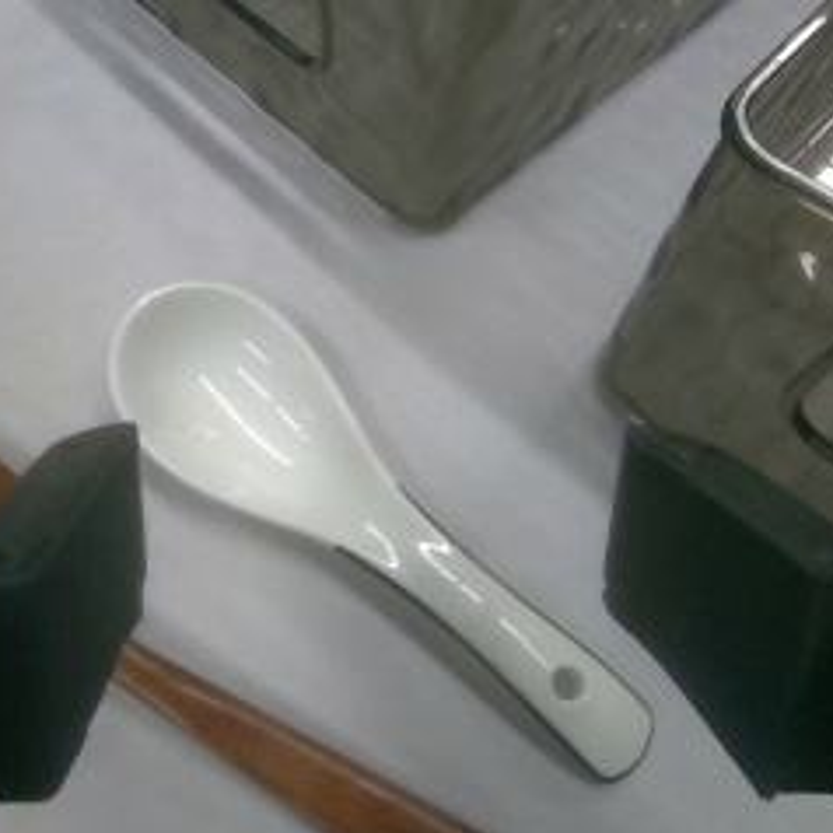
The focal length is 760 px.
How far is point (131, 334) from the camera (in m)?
0.166
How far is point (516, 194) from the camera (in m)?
0.200
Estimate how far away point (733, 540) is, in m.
0.076
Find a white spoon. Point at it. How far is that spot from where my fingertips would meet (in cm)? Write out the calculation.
Where the fingertips would meet: at (367, 464), depth ≈ 11.2 cm
White spoon: at (337, 474), depth ≈ 16.0 cm
Ahead = object depth - fingertip depth = 16.0 - 11.2 = 4.8 cm
Right of the fingertips ≈ -0.2 cm
Down from the fingertips ≈ 0.5 cm
Straight-line distance = √(ahead² + right² + down²) = √(4.8² + (-0.2)² + 0.5²) = 4.8 cm
